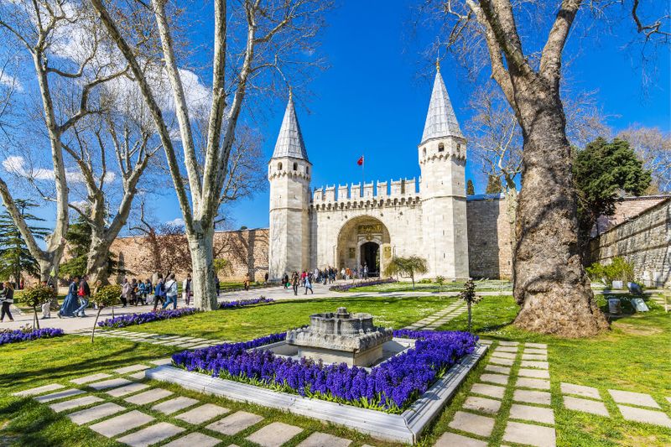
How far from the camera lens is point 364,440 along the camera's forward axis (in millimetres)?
2525

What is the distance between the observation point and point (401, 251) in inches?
1108

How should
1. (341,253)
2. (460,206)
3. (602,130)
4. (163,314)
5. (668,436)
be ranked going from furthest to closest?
(341,253) > (460,206) > (602,130) > (163,314) > (668,436)

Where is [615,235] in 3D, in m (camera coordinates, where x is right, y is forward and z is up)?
(15.53, 18.48, -0.65)

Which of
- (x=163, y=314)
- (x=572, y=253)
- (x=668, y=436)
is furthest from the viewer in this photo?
(x=163, y=314)

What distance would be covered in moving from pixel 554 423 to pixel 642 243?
16.1 meters

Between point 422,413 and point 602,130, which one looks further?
point 602,130

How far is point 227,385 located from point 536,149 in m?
6.95

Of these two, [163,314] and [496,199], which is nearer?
[163,314]

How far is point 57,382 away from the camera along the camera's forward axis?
3982 millimetres

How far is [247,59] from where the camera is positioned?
403 inches

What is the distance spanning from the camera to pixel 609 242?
1953 cm

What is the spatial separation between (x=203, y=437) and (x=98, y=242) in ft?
54.8

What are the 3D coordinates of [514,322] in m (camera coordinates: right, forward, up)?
(3.74, 6.95, -2.07)

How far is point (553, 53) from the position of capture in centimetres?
695

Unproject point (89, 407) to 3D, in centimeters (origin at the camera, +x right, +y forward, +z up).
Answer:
(-235, 318, -175)

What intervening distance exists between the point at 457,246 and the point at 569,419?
22768mm

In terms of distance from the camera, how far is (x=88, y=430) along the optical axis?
2.69 m

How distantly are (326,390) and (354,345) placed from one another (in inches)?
28.5

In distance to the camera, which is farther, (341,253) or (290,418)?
(341,253)

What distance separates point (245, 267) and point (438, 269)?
18.8m

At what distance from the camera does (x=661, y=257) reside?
1234 cm

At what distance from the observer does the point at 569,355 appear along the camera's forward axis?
4855 mm
